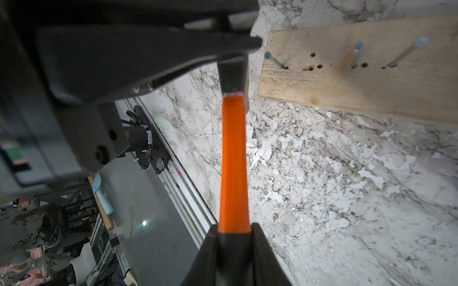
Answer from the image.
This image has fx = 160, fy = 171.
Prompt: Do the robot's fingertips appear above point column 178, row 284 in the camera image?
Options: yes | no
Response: yes

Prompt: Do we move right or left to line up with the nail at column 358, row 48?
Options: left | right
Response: right

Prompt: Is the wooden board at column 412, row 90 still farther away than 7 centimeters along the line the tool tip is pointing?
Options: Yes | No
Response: Yes

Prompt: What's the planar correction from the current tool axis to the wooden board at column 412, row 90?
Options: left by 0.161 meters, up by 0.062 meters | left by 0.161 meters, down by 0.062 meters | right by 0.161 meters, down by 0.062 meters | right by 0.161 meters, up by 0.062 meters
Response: right by 0.161 meters, up by 0.062 meters

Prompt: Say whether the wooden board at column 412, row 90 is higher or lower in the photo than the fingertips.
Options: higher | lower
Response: higher

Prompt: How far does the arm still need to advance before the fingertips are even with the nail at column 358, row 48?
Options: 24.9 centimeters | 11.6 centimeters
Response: 11.6 centimeters

